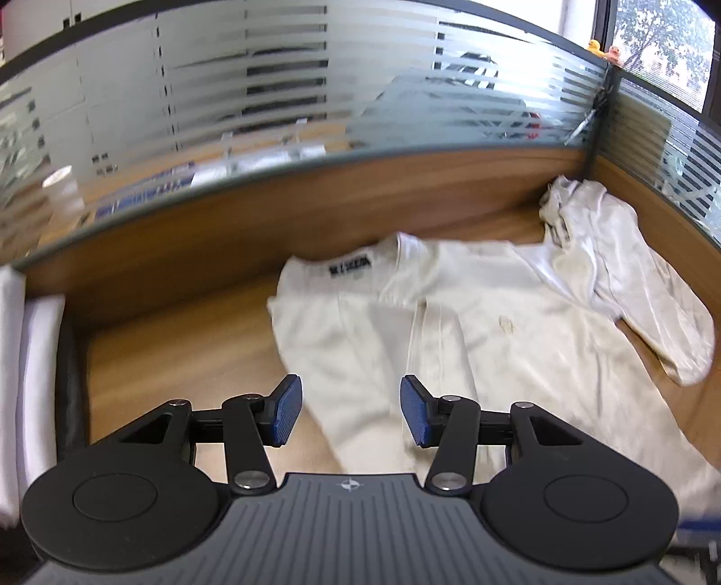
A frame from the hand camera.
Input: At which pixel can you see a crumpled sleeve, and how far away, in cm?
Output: column 631, row 279, 43 centimeters
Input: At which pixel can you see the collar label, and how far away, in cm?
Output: column 350, row 268, 42 centimeters
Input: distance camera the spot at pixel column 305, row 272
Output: 40 centimeters
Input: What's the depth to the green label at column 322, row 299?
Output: no green label in view
